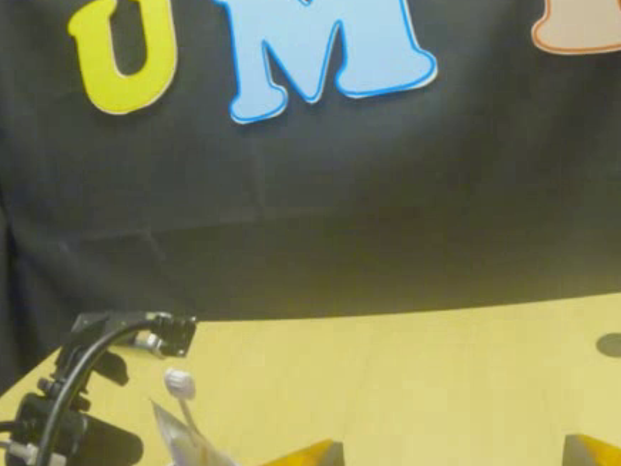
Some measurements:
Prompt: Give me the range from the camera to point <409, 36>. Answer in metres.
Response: The depth is 0.558 metres.

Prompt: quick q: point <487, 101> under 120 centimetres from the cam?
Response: Yep.

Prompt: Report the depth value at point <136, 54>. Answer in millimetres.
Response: That's 826 millimetres.

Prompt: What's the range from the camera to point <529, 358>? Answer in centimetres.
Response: I'd say 47.1 centimetres.

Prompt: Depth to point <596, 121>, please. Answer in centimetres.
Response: I'd say 49.2 centimetres.

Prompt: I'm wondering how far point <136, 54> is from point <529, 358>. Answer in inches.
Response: I get 36.3 inches.

